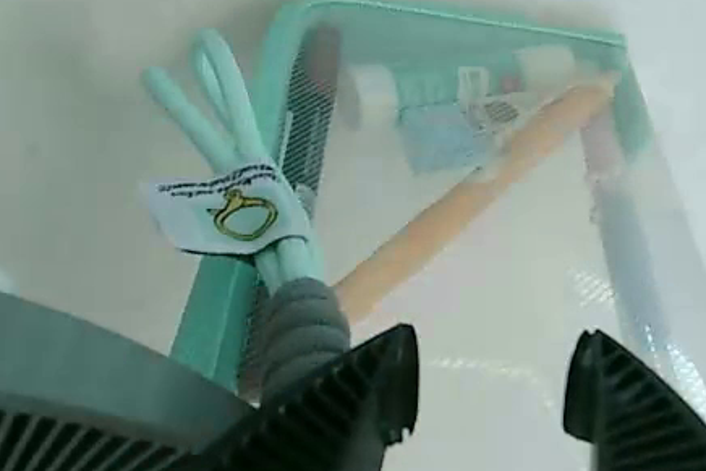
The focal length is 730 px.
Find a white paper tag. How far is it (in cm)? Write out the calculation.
Pixel: (242, 211)
Edge pixels: (159, 225), (296, 200)
Size in the image = √((296 − 159)² + (225 − 200)²) = 139 px
True size ≈ 2.8 cm
Distance = focal length × true size / size in the image = 730 × 2.8 / 139 = 14.7 cm
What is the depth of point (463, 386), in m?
0.291
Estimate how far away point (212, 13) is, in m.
0.253
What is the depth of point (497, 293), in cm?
29.0
